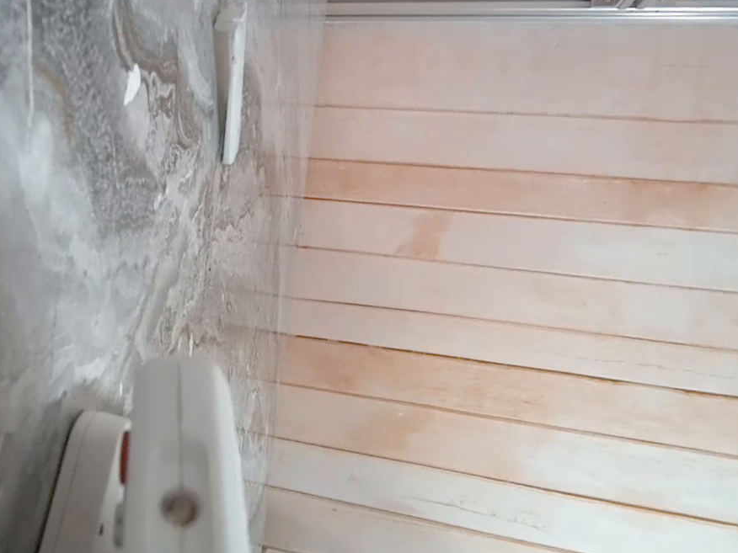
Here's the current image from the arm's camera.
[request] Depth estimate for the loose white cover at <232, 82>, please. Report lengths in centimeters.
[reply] about 22.2 cm
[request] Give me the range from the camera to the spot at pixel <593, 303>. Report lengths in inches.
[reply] about 33.6 in
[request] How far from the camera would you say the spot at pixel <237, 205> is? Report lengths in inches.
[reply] about 11.8 in
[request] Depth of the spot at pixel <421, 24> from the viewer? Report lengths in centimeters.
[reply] about 86.0 cm
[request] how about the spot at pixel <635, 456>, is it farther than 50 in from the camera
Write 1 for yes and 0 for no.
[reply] 0
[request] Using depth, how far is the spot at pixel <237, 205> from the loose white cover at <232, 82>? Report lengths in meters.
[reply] about 0.088 m
